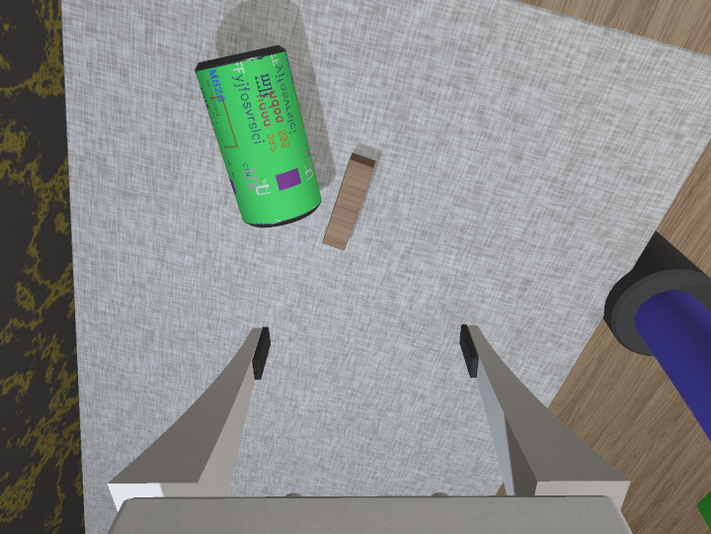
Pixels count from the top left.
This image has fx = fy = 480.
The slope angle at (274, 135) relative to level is 33 degrees.
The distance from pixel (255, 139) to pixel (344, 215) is 10 centimeters.
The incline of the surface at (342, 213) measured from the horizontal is 0 degrees.
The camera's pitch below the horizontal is 62 degrees.
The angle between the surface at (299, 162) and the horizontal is 60 degrees.
